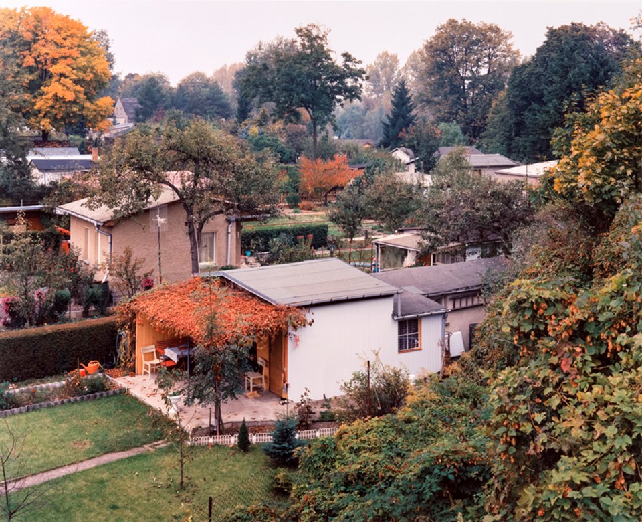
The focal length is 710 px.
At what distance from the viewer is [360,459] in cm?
1126

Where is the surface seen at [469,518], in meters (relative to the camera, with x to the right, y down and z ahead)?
(1.58, 2.75, 7.61)

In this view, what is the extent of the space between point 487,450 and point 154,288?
11.8 metres

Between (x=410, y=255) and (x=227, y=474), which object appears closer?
(x=227, y=474)

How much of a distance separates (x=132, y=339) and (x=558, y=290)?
555 inches

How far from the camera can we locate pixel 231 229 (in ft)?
91.9

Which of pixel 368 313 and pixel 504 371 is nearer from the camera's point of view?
pixel 504 371

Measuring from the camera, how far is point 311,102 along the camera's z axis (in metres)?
65.6

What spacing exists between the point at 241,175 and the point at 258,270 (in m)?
7.12

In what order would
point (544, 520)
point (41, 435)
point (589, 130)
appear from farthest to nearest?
point (41, 435) → point (589, 130) → point (544, 520)

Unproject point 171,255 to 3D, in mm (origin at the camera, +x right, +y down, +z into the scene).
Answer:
(-5514, -210, 26297)

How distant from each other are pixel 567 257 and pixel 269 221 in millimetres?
33039

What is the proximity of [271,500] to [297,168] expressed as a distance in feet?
146

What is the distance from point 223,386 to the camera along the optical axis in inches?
585

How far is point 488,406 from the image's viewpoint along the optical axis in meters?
11.7

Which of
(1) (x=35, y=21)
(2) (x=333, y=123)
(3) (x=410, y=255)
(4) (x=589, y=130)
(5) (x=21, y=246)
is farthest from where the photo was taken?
(2) (x=333, y=123)

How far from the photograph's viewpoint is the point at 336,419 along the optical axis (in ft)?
50.1

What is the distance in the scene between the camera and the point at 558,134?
14180mm

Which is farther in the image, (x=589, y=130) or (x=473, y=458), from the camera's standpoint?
(x=589, y=130)

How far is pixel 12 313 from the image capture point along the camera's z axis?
2092 centimetres

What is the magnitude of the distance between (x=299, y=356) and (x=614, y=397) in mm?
11403

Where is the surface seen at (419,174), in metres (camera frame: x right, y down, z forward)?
(6.03, -5.30, 43.59)

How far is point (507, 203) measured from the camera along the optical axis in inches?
993
